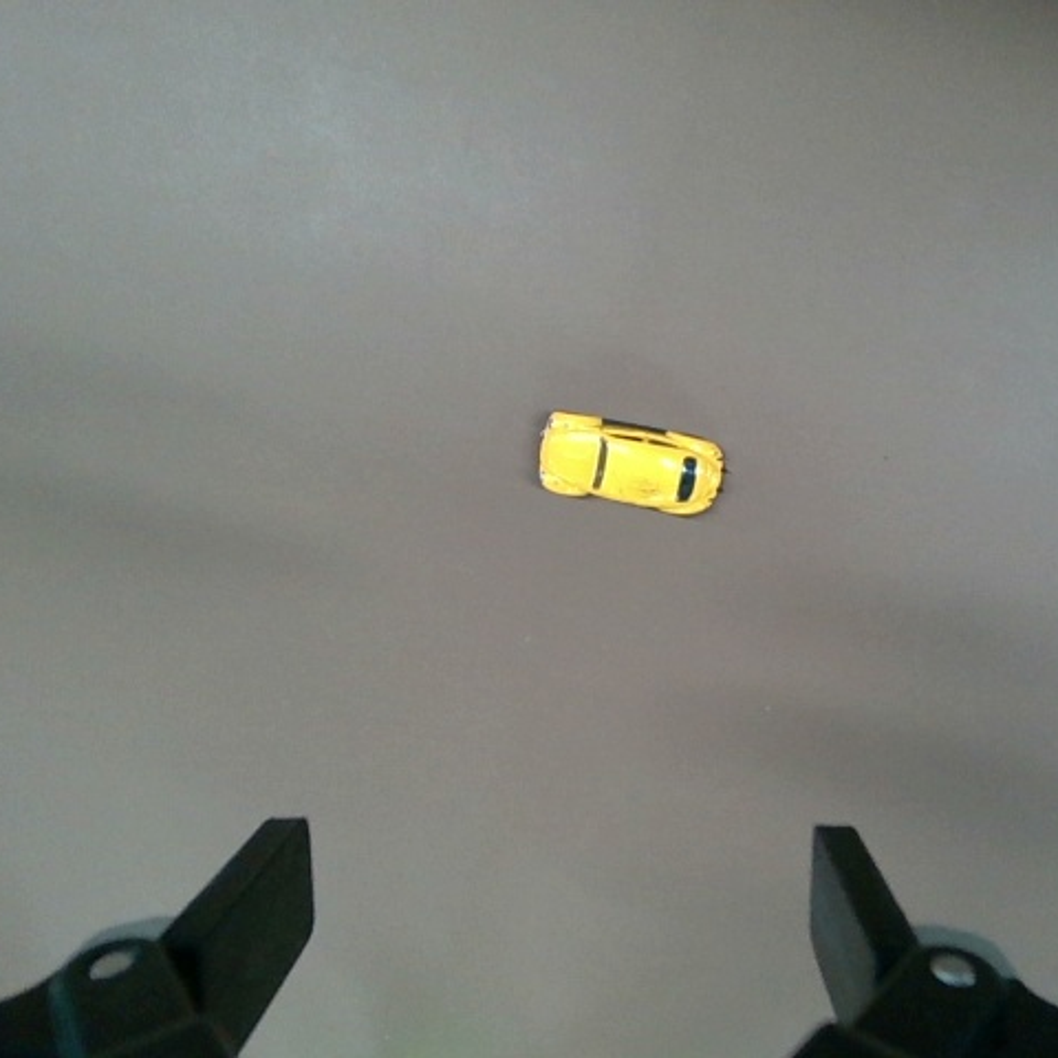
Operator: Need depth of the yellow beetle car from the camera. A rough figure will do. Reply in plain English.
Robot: Roughly 48 cm from the viewpoint.
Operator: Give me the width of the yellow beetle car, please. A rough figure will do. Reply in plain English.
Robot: Best guess: 4 cm.
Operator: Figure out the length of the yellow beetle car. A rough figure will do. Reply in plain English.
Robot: close to 10 cm
